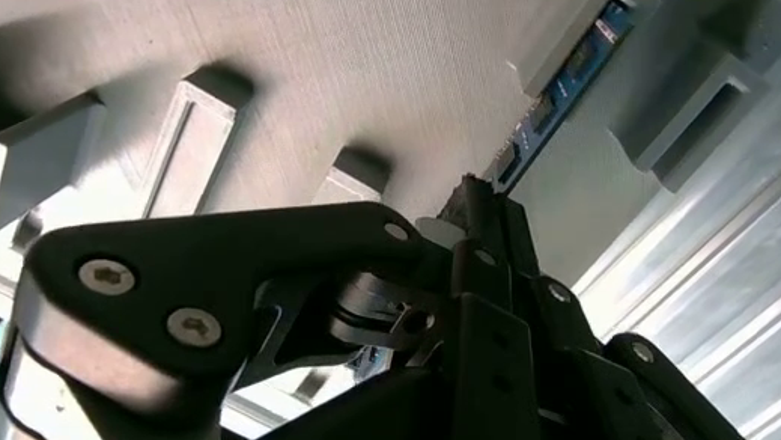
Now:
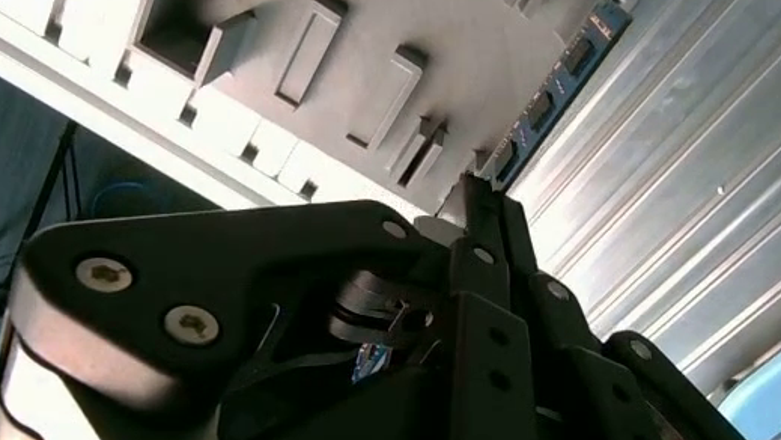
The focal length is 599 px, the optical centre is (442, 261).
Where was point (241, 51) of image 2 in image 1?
[84, 155]
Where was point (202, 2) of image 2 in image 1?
[10, 79]
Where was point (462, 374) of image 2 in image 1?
on the gripper
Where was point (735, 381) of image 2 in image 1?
out of view
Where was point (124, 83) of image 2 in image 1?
out of view
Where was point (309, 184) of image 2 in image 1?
hidden
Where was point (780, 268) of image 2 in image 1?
out of view
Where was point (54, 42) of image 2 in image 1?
out of view
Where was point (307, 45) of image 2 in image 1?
[187, 151]
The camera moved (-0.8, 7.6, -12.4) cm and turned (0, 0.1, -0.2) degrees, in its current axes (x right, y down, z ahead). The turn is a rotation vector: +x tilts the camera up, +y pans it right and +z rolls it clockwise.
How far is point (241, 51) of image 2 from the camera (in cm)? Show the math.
Match in image 1: (84, 155)
Lens distortion: small
With the camera's turn undone = (84, 155) rotated by (0, -0.1, 0.2) degrees = (83, 154)
Disparity in x = 83 - 241 = -158 px
Pixels from centre = 83 - 442 = -359 px
Depth = (focal length * move right - pixels from centre * move ahead) / disparity = (599 * (-0.8) - (-359) * (-12.4)) / (-158) = (-479.2 - 4451.6) / (-158) = -4930.8 / (-158) = 31.2 cm
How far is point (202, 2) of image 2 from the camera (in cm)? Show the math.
Match in image 1: (10, 79)
Lens distortion: small
With the camera's turn undone = (10, 79) rotated by (0, -0.1, 0.2) degrees = (9, 77)
Disparity in x = 9 - 202 = -193 px
Pixels from centre = 9 - 442 = -433 px
Depth = (focal length * move right - pixels from centre * move ahead) / disparity = (599 * (-0.8) - (-433) * (-12.4)) / (-193) = (-479.2 - 5369.2) / (-193) = -5848.4 / (-193) = 30.3 cm
